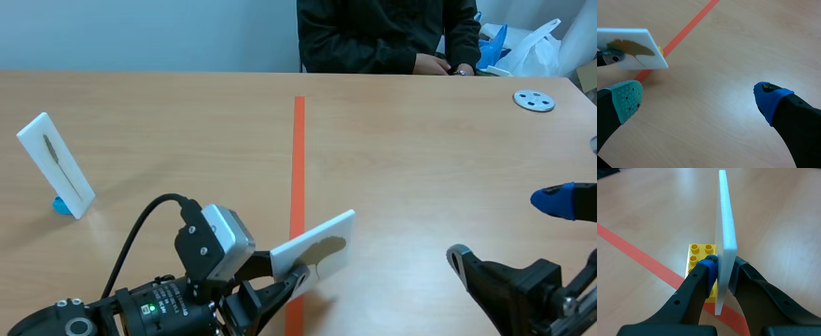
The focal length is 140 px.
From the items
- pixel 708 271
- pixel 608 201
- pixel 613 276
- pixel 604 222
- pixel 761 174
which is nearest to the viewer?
pixel 708 271

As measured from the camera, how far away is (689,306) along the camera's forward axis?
6.8 centimetres

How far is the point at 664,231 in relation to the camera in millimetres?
255

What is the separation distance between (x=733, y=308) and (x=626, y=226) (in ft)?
0.816

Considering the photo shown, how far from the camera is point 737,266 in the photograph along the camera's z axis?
0.103 metres

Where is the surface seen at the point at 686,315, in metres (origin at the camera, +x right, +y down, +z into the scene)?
(-0.011, 0.028, 0.062)

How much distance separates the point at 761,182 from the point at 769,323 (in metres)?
0.388

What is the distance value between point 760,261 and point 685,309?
0.170 m

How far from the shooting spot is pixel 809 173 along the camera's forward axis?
0.389 meters

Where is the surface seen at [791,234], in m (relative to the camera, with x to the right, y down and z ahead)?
(0.144, -0.036, 0.243)

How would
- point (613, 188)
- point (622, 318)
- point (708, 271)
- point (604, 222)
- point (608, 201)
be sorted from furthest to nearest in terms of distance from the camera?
point (613, 188) > point (608, 201) > point (604, 222) > point (622, 318) > point (708, 271)

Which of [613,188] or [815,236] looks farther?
[613,188]

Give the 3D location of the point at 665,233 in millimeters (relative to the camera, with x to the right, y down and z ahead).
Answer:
(-82, -39, 252)

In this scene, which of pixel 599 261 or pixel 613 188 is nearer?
pixel 599 261

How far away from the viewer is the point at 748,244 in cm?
23.0

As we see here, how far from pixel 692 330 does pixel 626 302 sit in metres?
0.169

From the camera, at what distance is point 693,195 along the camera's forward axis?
1.088 ft

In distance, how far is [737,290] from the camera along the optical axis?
109 mm

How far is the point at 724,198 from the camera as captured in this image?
9.2 centimetres

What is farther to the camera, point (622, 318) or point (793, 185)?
point (793, 185)

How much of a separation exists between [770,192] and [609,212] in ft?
1.232

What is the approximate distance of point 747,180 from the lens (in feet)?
1.230

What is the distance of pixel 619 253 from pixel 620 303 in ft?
0.296
